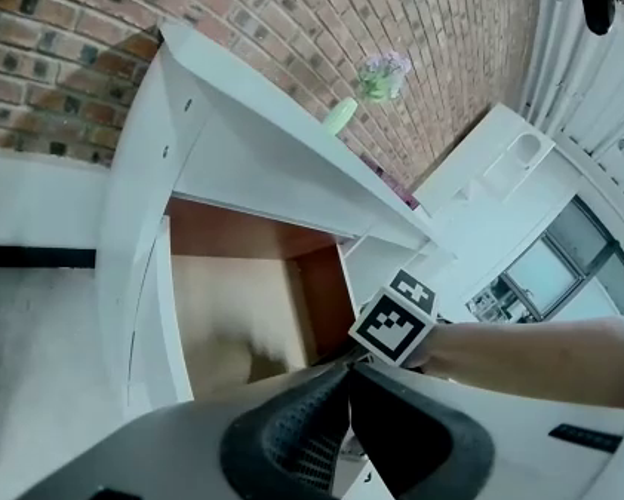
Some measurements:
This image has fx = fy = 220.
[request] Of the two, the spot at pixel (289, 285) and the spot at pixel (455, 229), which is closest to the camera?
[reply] The spot at pixel (289, 285) is in front.
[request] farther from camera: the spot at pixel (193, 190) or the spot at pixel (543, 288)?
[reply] The spot at pixel (543, 288) is more distant.
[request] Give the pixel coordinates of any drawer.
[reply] (237, 325)
